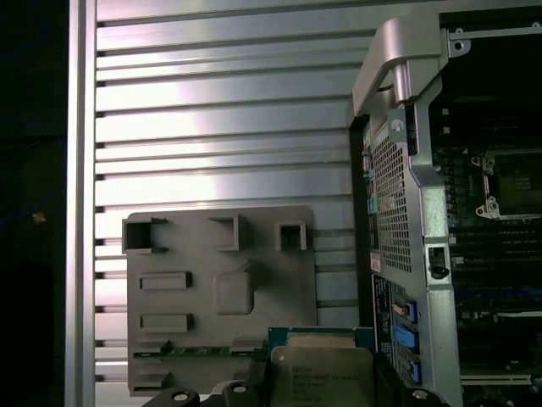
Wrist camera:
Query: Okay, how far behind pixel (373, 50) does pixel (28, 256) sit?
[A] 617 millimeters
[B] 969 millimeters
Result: [B] 969 millimeters
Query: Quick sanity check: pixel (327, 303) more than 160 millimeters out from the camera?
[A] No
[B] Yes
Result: [B] Yes
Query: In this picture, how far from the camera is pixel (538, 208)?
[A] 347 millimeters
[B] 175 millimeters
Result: [A] 347 millimeters
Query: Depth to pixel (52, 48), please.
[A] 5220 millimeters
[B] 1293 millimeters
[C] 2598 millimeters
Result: [B] 1293 millimeters
